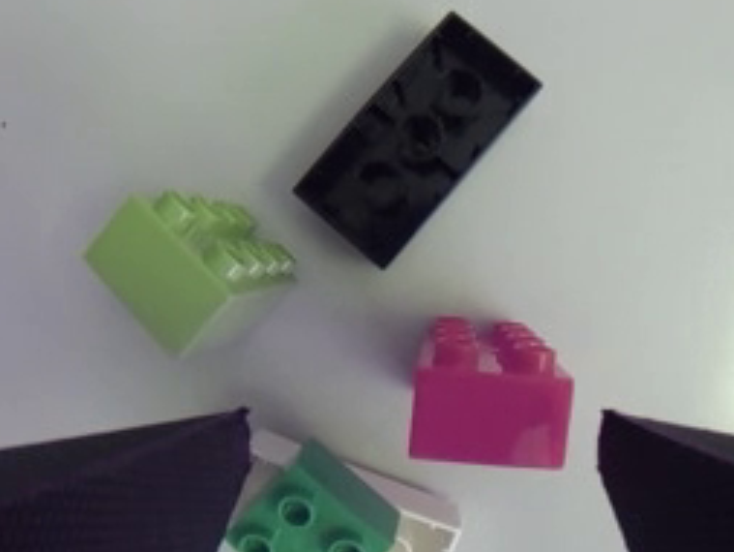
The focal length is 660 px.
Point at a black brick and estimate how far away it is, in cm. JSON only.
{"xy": [422, 132], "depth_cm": 16.8}
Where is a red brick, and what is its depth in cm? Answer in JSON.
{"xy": [494, 393], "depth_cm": 12.5}
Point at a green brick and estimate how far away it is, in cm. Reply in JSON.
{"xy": [308, 538], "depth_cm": 14.8}
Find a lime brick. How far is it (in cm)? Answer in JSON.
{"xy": [192, 268], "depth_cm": 12.7}
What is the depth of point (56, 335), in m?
0.191
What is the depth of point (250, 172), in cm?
18.9
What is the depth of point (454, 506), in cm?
18.5
